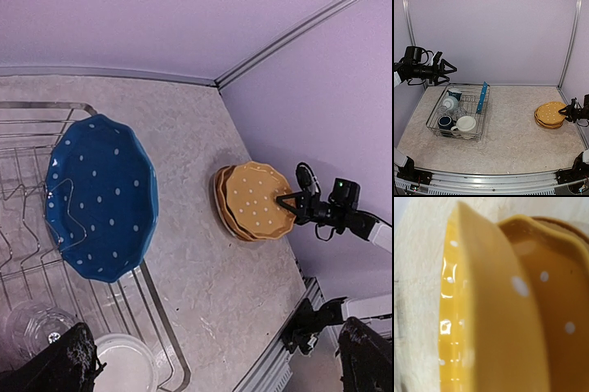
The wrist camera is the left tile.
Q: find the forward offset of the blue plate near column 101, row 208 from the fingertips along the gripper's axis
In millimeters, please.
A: About 224 millimeters
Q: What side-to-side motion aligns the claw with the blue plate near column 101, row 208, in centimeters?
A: 13.1 centimeters to the left
